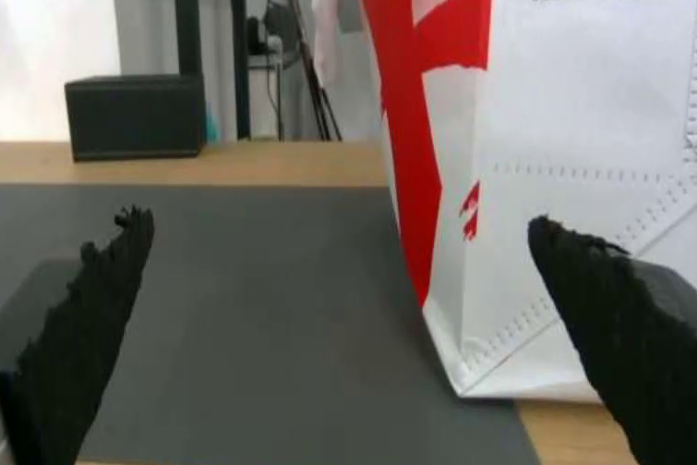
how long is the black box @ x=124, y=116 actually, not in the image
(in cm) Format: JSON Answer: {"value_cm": 21.3}
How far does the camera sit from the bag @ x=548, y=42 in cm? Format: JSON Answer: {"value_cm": 20.0}
